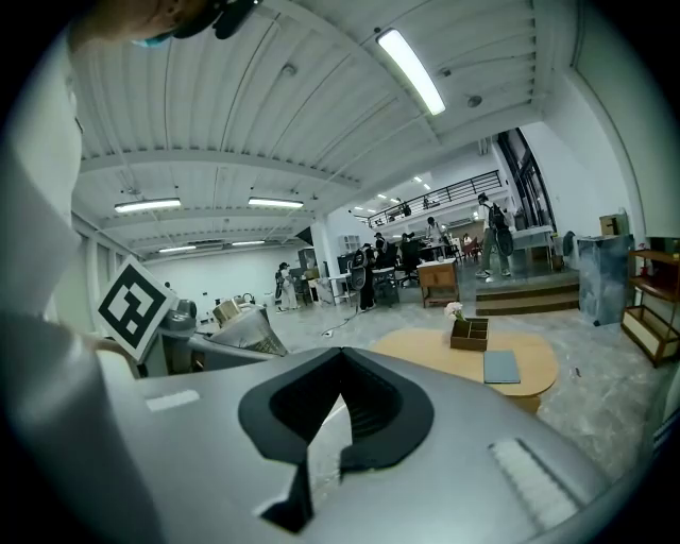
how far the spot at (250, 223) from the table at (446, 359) 5.27 m
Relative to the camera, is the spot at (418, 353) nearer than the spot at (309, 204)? yes
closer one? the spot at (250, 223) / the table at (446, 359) the table at (446, 359)
